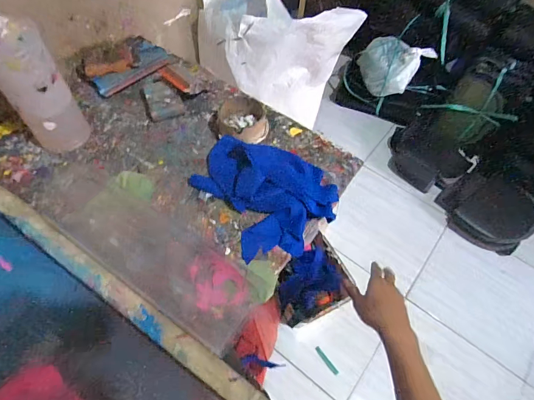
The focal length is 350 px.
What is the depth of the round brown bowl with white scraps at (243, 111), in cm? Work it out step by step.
Edge pixels: (215, 120), (268, 120)
Actual span ≈ 9.5 cm
Span in pixels = 268 - 215 = 53 px
Distance = focal length × actual span / span in pixels = 350 × 9.5 / 53 = 62.7 cm
